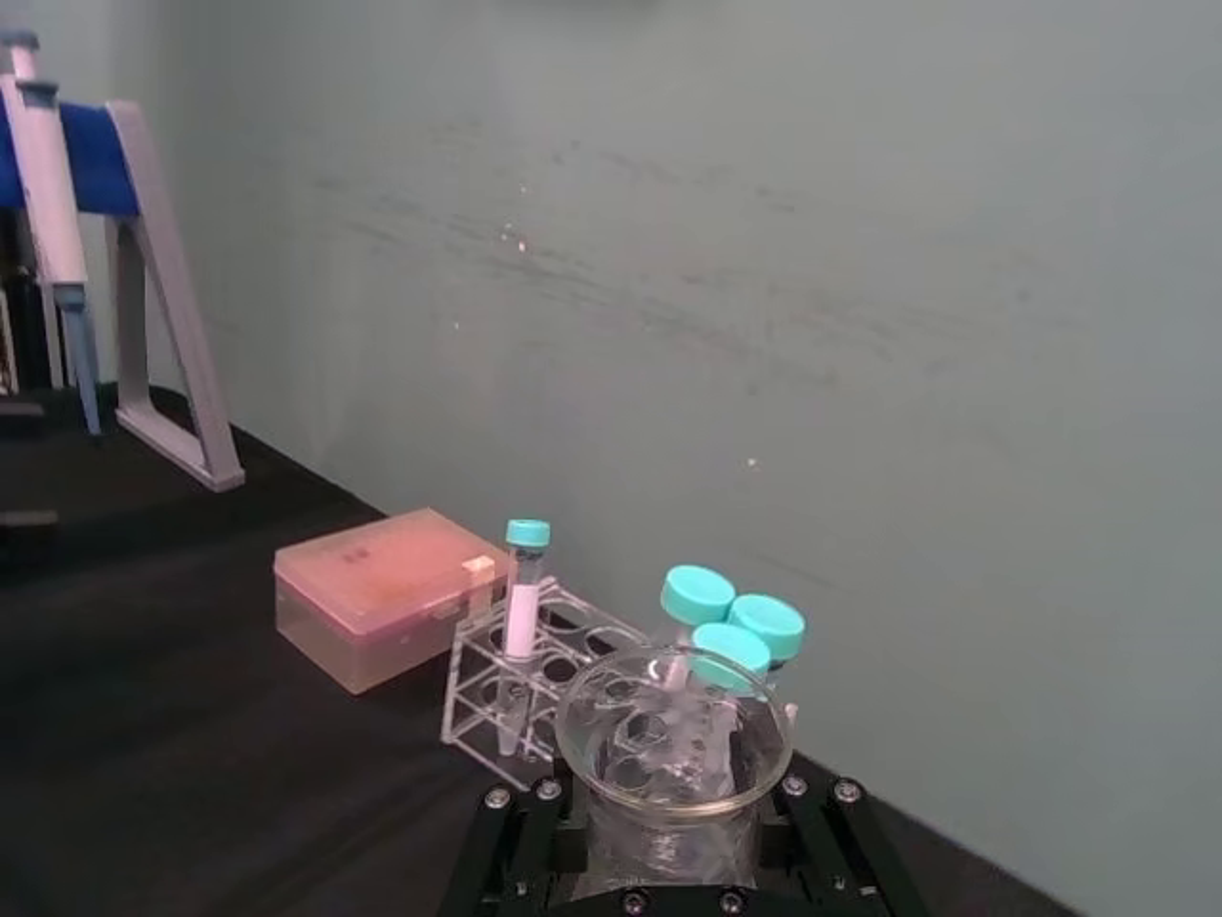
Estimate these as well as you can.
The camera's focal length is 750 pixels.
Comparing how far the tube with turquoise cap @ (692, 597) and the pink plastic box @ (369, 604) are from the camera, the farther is the pink plastic box.
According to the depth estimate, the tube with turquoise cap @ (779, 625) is 33 centimetres from the camera.
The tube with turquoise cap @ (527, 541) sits 37 centimetres from the camera.
